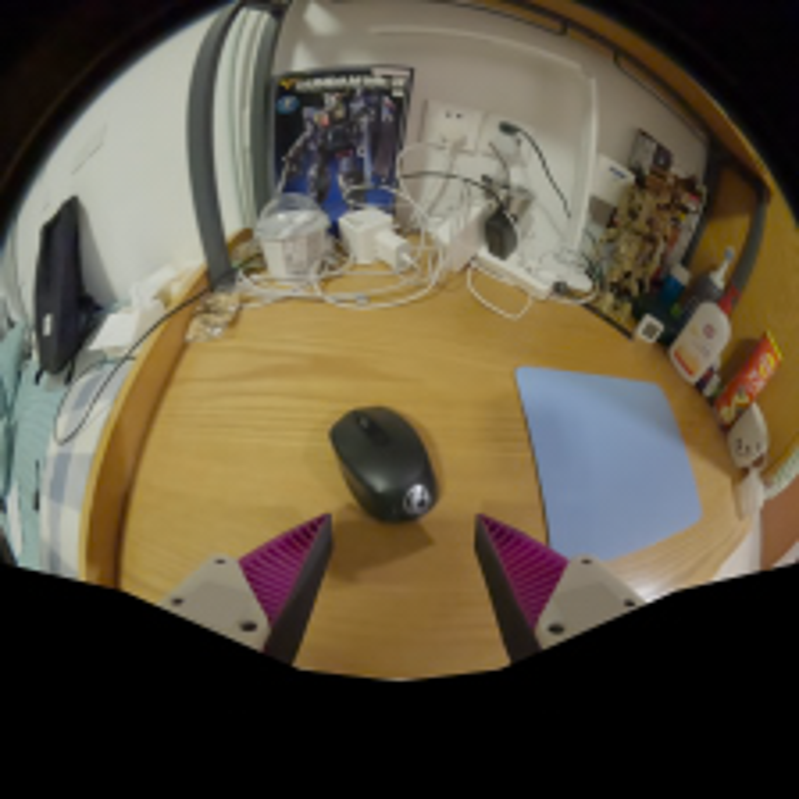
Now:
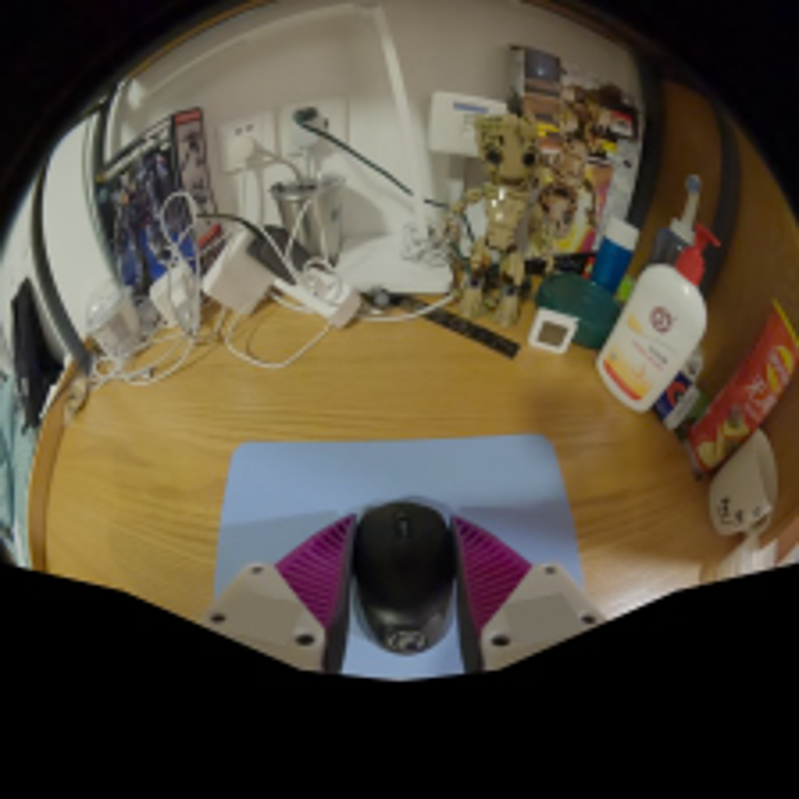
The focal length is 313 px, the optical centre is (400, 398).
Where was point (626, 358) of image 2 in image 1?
[688, 350]
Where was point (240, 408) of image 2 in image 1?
[501, 342]
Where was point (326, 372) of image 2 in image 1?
[548, 328]
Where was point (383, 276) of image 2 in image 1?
[557, 271]
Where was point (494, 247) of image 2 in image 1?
[622, 270]
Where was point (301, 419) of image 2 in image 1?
[550, 355]
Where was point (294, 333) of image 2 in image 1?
[508, 296]
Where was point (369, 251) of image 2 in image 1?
[530, 248]
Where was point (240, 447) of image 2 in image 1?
[518, 369]
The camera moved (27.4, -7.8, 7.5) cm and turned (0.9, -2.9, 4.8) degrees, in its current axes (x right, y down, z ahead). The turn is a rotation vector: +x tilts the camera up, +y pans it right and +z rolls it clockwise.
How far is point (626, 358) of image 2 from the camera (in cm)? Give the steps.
Same point in image 1: (688, 350)
Lens distortion: too large to triangulate
Estimated depth ≈ 24.1 cm
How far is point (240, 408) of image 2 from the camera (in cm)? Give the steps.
Same point in image 1: (501, 342)
Lens distortion: too large to triangulate
Estimated depth ≈ 26.2 cm
